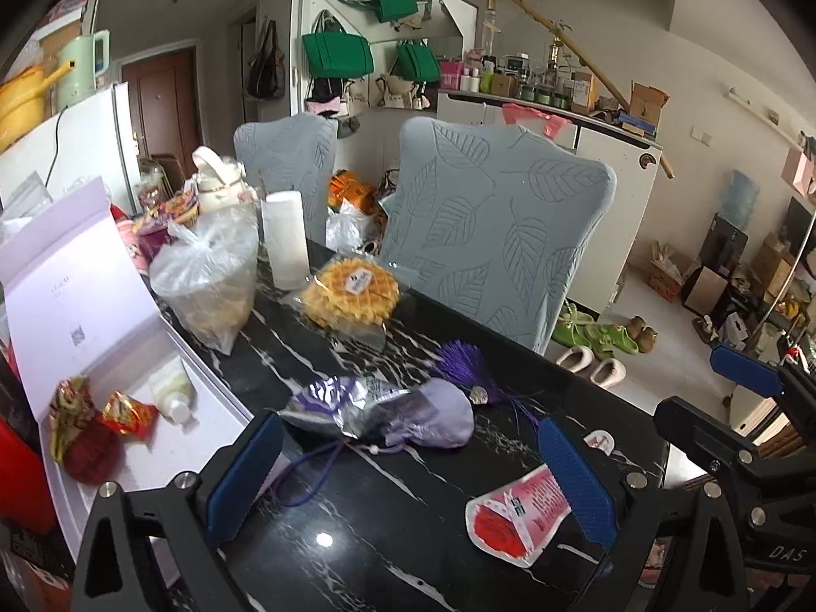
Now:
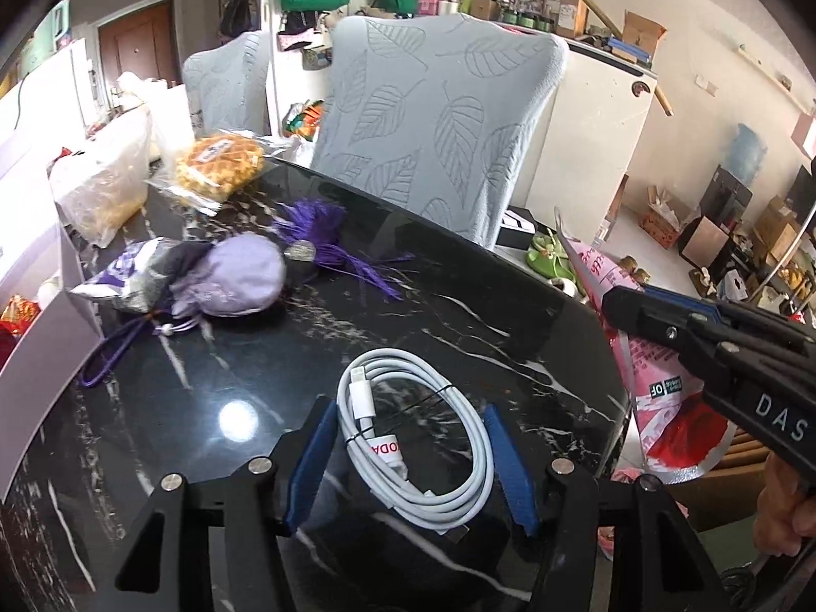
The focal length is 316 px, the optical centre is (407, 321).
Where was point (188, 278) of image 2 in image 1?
[403, 418]
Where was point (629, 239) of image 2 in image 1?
[636, 298]
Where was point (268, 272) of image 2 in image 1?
[467, 417]
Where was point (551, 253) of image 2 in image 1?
[569, 322]
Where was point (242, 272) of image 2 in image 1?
[453, 419]
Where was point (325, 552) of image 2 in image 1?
[537, 573]
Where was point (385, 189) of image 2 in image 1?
[457, 295]
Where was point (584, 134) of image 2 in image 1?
hidden
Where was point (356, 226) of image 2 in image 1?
[493, 362]
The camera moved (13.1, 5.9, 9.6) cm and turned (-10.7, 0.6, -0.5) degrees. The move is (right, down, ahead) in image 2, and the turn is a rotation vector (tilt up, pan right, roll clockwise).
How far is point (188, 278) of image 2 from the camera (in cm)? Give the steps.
In image 1: (403, 418)
Lens distortion: too large to triangulate
Depth ≈ 16.0 cm
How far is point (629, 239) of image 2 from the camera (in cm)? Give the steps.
In image 1: (636, 298)
Lens distortion: too large to triangulate
Depth ≈ 162.4 cm
